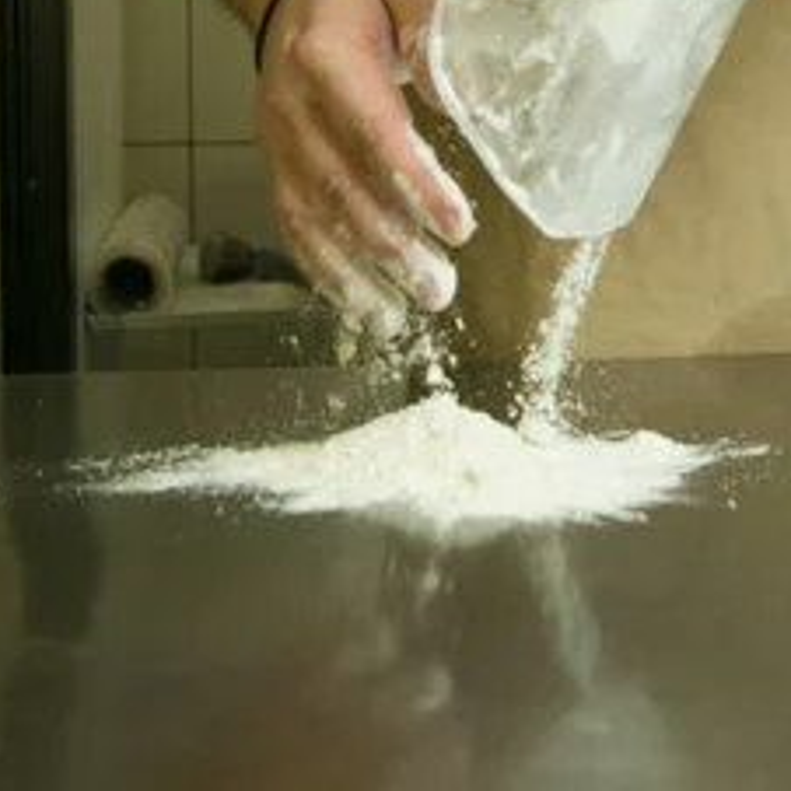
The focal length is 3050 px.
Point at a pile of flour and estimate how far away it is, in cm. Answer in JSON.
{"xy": [456, 453], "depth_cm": 115.7}
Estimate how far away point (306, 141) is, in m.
1.27
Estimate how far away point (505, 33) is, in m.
1.16
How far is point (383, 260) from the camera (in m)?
1.25
